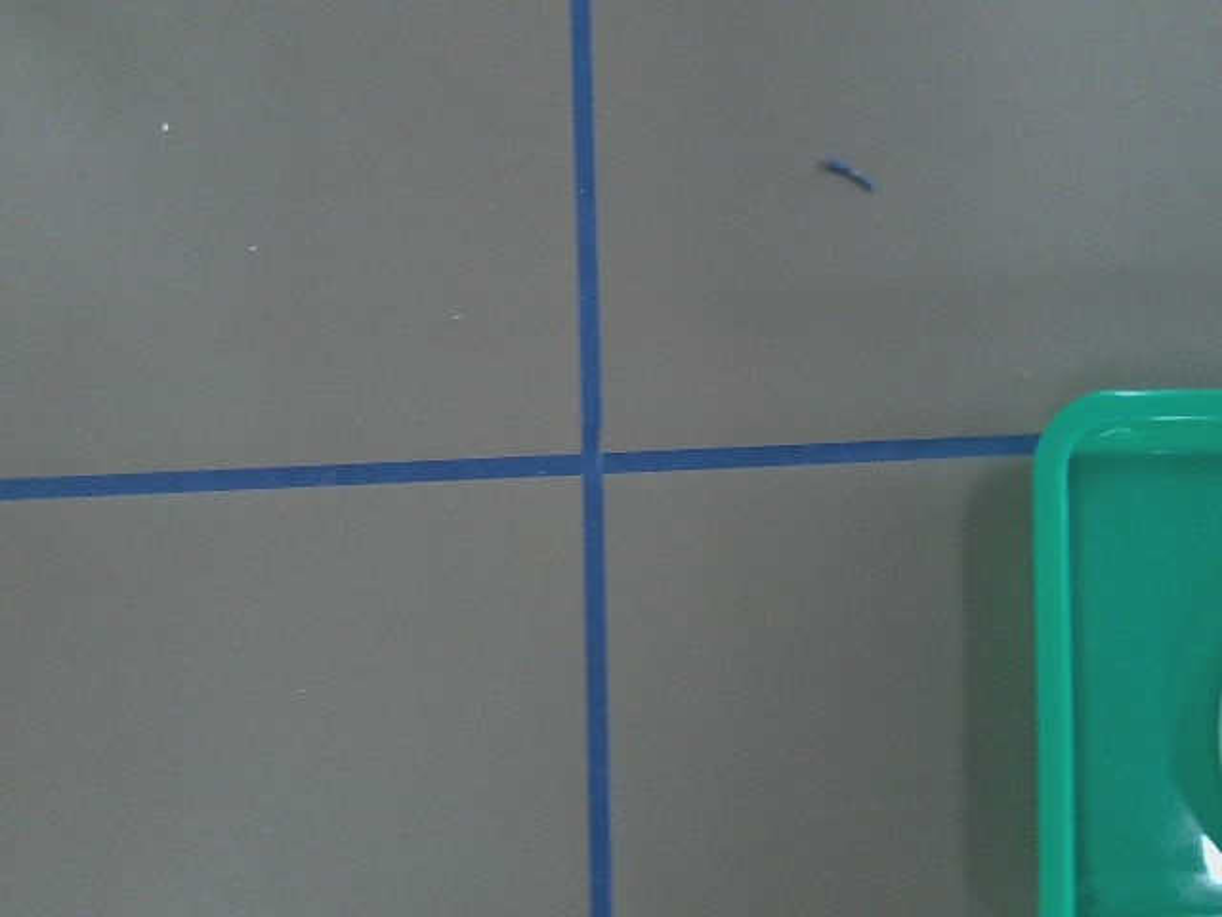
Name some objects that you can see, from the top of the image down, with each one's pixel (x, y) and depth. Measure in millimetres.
1. small blue scrap: [835, 165]; 433 mm
2. green plastic tray: [1129, 484]; 418 mm

